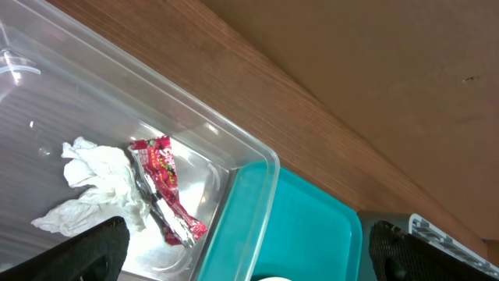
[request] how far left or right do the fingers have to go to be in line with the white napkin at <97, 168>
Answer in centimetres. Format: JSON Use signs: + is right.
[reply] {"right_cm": -16.2}
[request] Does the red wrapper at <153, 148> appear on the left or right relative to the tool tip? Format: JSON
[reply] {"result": "left"}
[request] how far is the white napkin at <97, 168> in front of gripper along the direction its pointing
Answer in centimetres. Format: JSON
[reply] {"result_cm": 15.8}
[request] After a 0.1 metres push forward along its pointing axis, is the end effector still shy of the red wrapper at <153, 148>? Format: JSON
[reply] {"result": true}
